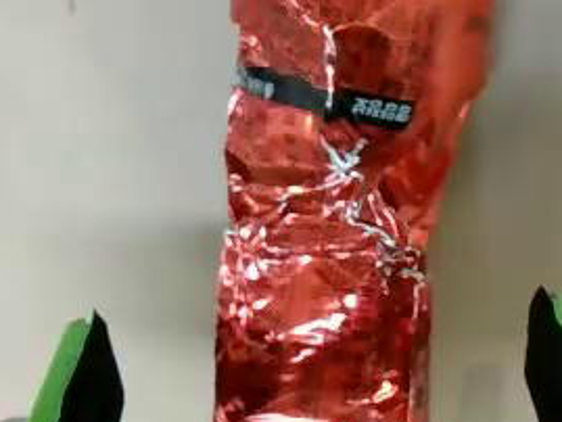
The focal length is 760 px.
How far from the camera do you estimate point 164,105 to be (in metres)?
0.19

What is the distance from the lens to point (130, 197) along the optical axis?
0.641 ft

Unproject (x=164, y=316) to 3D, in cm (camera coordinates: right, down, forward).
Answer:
(-3.1, 2.9, 20.3)

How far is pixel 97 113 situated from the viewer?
0.19 metres

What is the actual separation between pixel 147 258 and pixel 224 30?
63 mm

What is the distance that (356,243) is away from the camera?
0.462ft

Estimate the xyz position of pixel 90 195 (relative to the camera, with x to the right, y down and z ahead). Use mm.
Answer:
(-50, -4, 198)

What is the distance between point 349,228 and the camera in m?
0.14

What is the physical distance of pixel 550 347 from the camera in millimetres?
129

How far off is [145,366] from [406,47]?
0.12 m

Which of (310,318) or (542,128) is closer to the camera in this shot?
(310,318)

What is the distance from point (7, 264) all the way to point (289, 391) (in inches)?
4.13

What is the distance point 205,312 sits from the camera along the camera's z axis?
19.9 centimetres

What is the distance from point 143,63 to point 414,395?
4.00 inches

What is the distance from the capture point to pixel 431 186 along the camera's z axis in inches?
5.69

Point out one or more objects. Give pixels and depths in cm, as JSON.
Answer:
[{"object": "crushed red can", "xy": [349, 258], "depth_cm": 14.1}]

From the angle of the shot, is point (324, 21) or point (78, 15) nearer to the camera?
point (324, 21)

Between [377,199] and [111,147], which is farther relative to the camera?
[111,147]
